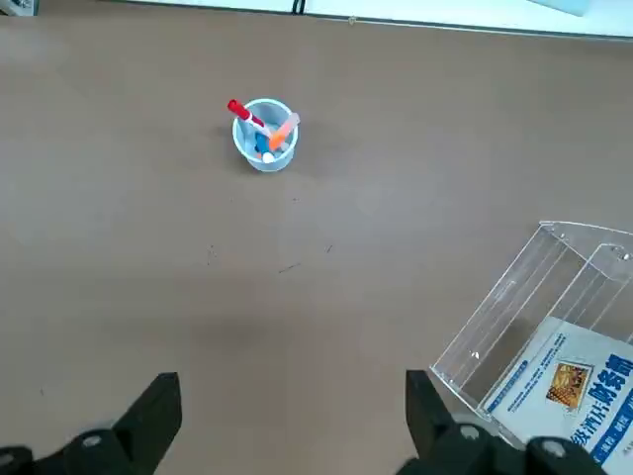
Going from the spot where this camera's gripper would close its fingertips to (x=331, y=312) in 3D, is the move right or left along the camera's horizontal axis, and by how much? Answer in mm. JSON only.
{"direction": "right", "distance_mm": 32}

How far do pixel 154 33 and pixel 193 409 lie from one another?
618 millimetres

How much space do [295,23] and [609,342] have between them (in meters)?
0.645

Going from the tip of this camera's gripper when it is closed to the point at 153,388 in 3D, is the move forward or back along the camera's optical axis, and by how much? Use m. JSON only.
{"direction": "back", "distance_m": 0.028}

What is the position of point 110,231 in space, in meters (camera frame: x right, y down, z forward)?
(-0.337, -0.013, 0.618)

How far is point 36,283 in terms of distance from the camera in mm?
612

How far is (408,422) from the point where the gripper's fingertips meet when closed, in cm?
4.7

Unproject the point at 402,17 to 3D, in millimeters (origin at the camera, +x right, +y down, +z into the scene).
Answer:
(140, -370, 633)

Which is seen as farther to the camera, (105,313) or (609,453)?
(105,313)

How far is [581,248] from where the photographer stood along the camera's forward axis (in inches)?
25.35

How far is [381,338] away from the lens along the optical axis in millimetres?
637

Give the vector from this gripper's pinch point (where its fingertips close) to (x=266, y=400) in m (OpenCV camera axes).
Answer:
(-0.076, 0.211, 0.474)

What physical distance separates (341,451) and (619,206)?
631 millimetres

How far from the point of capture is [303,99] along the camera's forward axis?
2.066 feet

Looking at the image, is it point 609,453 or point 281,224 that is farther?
point 281,224

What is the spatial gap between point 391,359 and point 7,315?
2.055 feet

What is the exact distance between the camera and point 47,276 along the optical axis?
24.14 inches

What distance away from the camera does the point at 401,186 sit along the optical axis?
637mm

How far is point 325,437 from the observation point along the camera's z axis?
63.5 centimetres

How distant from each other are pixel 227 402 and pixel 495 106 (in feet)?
2.182

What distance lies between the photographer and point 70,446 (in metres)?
0.095

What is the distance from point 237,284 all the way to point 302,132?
27.1 centimetres

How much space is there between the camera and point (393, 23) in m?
0.635

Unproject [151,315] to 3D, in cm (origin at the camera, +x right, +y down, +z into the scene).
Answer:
(-27.0, 12.4, 62.0)

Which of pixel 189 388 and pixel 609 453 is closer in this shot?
pixel 609 453
